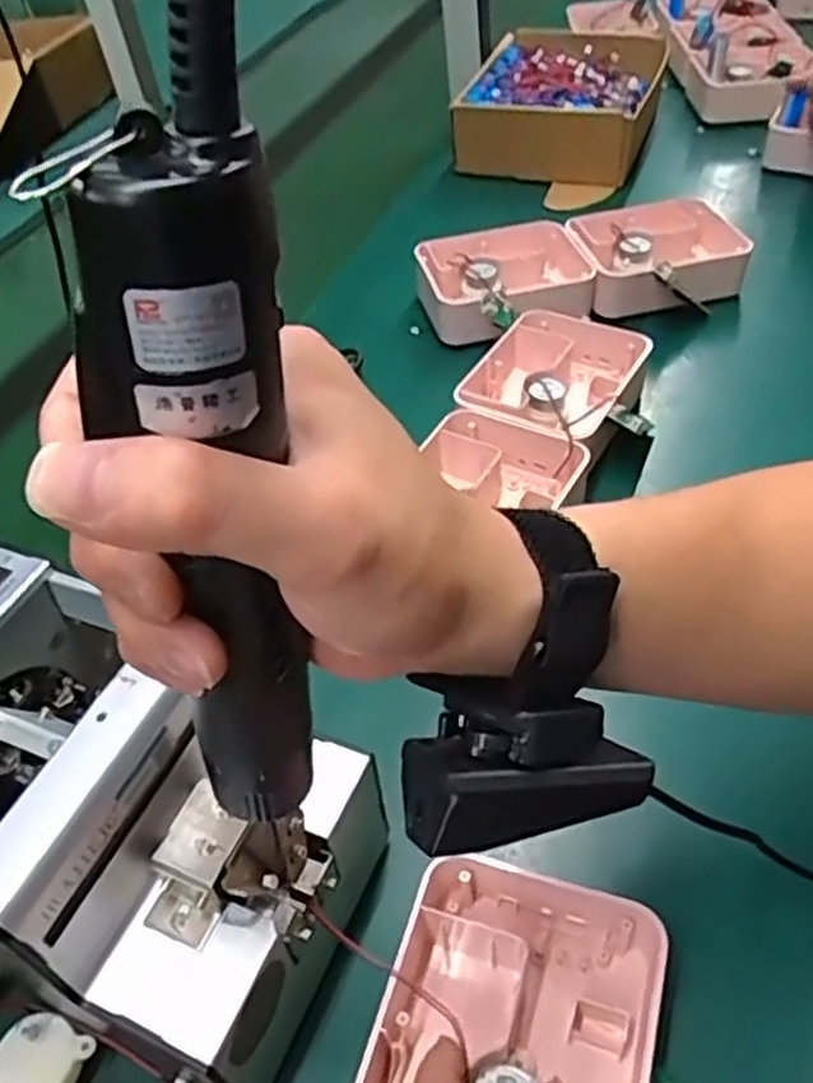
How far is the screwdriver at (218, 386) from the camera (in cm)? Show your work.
Edge pixels: (179, 134), (230, 815)
Physical size parallel to the image plane ≈ 17.0 cm
Apparent size = √((230 - 179)² + (815 - 134)²) = 683 px
Focal length ≈ 870 px
Depth = focal length · physical size / apparent size = 870 · 17.0 / 683 = 21.7 cm
